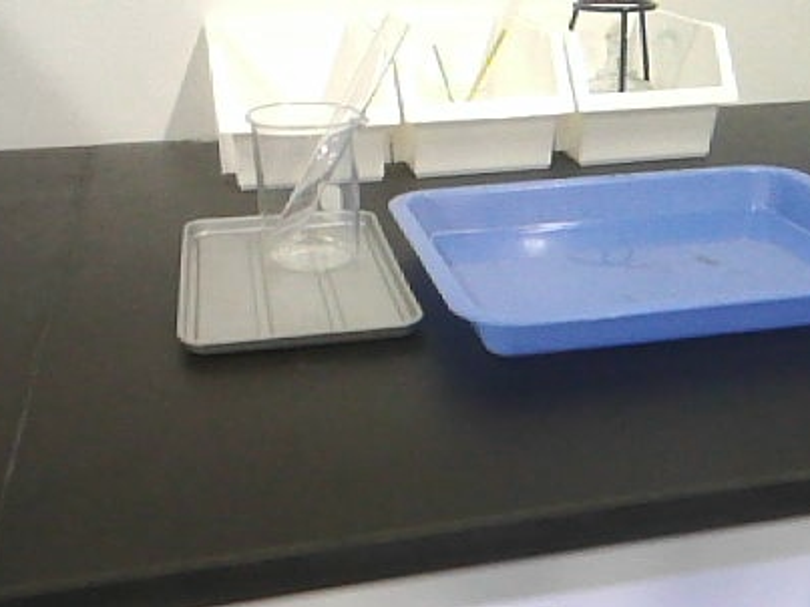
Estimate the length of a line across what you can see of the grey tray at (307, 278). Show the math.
Physical size ≈ 14.7 cm
Edges: (180, 288), (401, 272)
Size in the image = √((401 - 180)² + (288 - 272)²) = 222 px
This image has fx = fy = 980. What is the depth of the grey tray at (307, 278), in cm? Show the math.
Distance from the camera = focal length × physical size / size in the image = 980 × 14.7 / 222 = 64.9 cm
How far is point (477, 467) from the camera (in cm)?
46.3
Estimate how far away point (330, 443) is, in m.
0.485
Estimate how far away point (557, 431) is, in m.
0.493
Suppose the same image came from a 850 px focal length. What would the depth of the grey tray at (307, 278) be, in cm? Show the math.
Distance from the camera = focal length × physical size / size in the image = 850 × 14.7 / 222 = 56.3 cm
